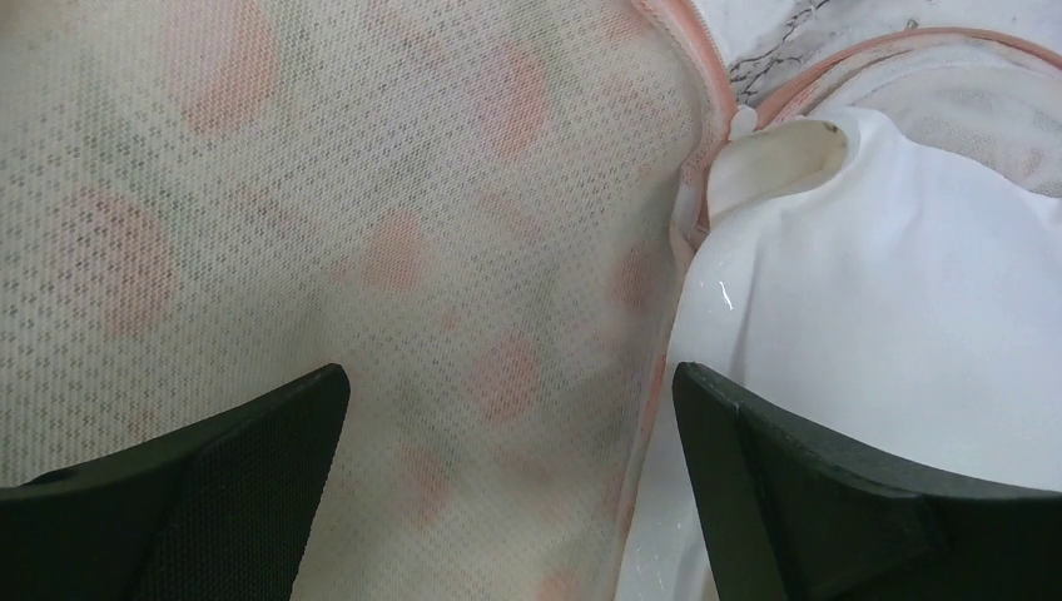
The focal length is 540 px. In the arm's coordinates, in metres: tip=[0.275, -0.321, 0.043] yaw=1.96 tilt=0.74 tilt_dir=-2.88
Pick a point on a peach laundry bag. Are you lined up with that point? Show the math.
Peach laundry bag: at (373, 187)
Spot straight below the gripper: (503, 353)
Error right in the picture: about -0.038 m
Error up in the picture: about 0.052 m
Picture right, in the arm's axes = (cos(yaw), sin(yaw)) = (cos(1.96), sin(1.96)) = (-0.379, 0.925)
Picture up, in the arm's axes = (-sin(yaw), cos(yaw)) = (-0.925, -0.379)
Move = error right * picture right + error up * picture up = -0.038 * (-0.379, 0.925) + 0.052 * (-0.925, -0.379) = (-0.034, -0.055) m
Target = tip + move = (0.275, -0.321) + (-0.034, -0.055) = (0.241, -0.376) m
Distance to move = sqrt((-0.034)^2 + (-0.055)^2) = 0.065 m
Lined up (within 0.02 m)? 0.065 >= 0.02, so no
